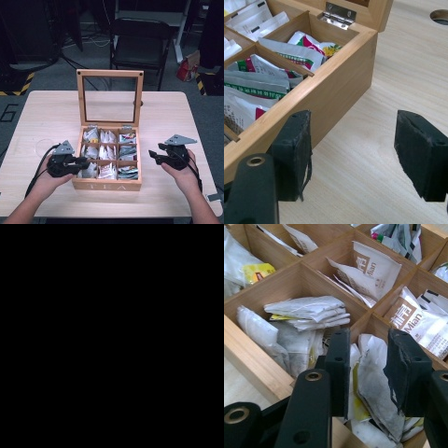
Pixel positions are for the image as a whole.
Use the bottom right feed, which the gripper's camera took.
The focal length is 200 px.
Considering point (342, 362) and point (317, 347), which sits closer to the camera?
point (342, 362)

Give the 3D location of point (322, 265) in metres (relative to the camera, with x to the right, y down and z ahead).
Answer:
(-0.011, -0.061, 0.178)

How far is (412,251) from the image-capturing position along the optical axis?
17.0cm

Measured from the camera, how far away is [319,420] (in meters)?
0.05

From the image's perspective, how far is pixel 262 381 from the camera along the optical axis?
10.7cm

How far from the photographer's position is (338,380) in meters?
0.08

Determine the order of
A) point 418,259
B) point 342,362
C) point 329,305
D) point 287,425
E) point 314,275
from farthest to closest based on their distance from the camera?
point 418,259
point 314,275
point 329,305
point 342,362
point 287,425

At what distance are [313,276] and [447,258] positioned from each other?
149 millimetres

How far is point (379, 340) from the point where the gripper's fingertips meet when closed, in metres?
0.02

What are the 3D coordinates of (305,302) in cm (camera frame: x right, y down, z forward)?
(-1.9, -2.1, 13.2)

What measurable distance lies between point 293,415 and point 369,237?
0.17 meters

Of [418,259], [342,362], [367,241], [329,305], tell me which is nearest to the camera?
[342,362]

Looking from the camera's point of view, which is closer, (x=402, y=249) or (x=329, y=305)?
(x=329, y=305)

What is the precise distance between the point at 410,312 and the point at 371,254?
0.209 feet

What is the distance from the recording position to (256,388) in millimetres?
176

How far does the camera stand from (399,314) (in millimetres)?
165

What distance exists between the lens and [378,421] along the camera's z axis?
11.6 cm

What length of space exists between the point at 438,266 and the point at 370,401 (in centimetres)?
17.1

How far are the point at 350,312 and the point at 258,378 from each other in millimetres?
74

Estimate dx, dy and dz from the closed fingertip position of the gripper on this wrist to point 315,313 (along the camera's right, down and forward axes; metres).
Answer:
(-0.031, -0.021, 0.009)

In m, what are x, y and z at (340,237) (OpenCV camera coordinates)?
(0.004, -0.088, 0.180)

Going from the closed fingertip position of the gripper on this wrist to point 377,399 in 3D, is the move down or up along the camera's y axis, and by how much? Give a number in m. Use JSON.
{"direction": "down", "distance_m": 0.028}

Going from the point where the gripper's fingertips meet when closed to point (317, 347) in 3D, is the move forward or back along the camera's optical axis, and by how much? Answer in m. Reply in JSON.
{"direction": "forward", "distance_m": 0.029}

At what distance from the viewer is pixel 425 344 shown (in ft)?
0.54

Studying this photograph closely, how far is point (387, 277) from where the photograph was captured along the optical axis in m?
0.18

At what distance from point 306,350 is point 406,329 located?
8.4 centimetres

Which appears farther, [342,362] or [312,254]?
[312,254]
